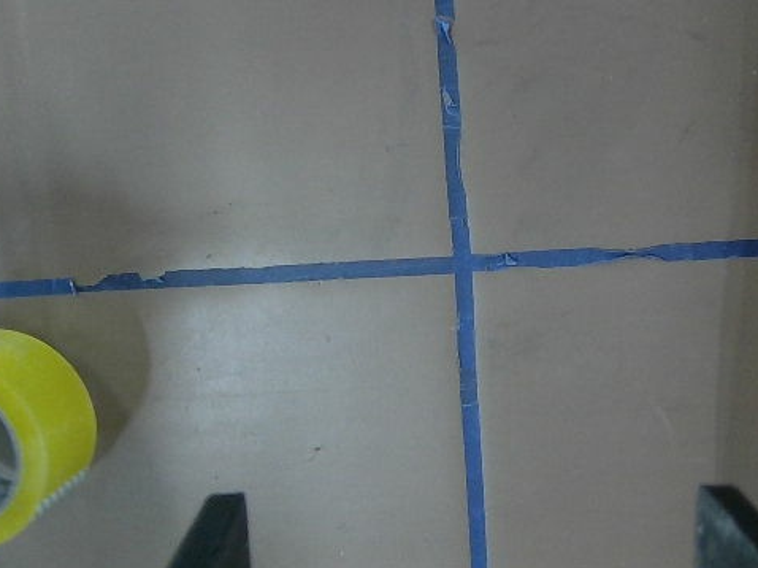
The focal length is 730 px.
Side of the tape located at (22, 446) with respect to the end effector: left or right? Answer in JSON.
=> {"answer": "left"}
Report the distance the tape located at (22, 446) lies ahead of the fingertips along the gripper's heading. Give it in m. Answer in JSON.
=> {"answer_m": 0.212}
